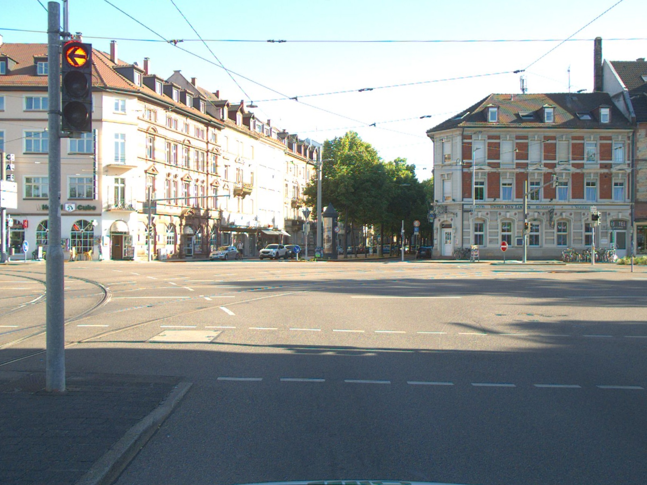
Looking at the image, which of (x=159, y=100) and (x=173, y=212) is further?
(x=173, y=212)

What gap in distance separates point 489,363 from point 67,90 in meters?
5.65

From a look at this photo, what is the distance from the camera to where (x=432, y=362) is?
814 centimetres

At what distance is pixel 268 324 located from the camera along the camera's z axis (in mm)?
11155

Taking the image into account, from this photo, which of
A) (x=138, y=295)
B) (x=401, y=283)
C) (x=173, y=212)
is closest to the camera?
(x=138, y=295)

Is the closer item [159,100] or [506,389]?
[506,389]

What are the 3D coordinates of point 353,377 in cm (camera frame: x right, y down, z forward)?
(33, 142, 722)

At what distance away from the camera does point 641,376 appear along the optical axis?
7.69 m

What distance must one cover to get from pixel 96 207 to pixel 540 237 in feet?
129

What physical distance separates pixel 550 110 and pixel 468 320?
50555mm

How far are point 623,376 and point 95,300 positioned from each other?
11779 millimetres

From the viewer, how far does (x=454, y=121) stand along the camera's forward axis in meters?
59.5

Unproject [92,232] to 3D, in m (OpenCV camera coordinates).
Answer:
(-20.24, -0.81, 57.36)

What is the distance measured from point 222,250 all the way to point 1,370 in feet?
195

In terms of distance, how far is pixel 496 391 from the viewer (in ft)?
22.2

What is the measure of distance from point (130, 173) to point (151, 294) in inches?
1737

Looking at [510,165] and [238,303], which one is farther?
[510,165]

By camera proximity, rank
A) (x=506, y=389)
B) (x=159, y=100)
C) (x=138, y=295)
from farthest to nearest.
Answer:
(x=159, y=100) > (x=138, y=295) > (x=506, y=389)

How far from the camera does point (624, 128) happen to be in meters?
57.5

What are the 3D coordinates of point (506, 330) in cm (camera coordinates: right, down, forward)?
(314, 144, 1122)

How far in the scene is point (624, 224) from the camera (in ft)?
191

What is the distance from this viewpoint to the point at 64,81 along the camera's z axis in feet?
19.9

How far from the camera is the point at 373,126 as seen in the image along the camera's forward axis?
77.6 feet
